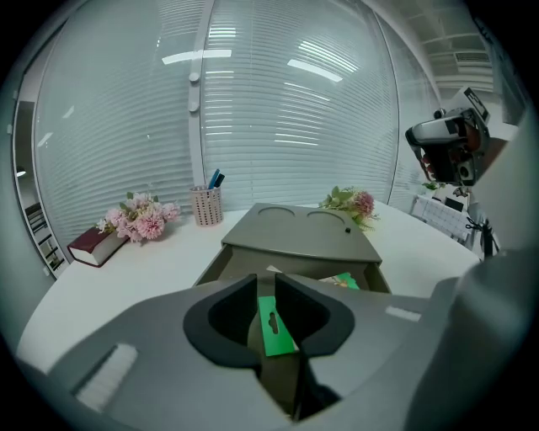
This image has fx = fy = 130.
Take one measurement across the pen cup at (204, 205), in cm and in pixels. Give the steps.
Physical size ≈ 7.3 cm
Opposite edges: (192, 207), (221, 204)
Apparent size = sqrt((221 - 192)^2 + (207 - 204)^2) = 29 px
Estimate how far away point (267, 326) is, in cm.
10.5
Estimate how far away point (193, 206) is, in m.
0.293
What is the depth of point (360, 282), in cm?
14.8
